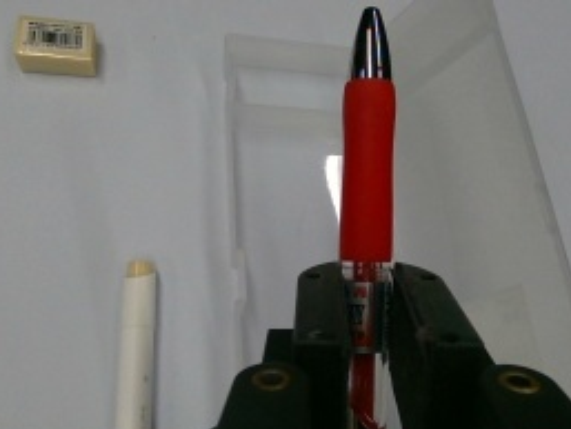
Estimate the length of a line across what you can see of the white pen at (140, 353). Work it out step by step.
Actual size ≈ 1.3 cm
Endpoints: (118, 353), (154, 354)
Size in the image = √((154 - 118)² + (354 - 353)²) = 36 px
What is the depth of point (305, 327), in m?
0.075
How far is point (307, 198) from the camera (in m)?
0.240
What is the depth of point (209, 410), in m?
0.195
